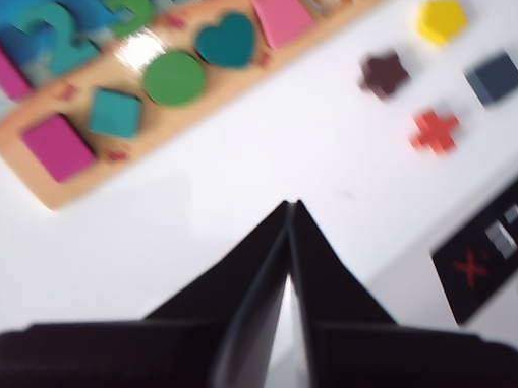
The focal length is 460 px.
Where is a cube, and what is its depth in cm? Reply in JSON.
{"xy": [116, 109], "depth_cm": 31.5}
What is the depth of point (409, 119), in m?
0.39
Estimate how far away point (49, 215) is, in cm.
31.6
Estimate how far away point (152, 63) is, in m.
0.32
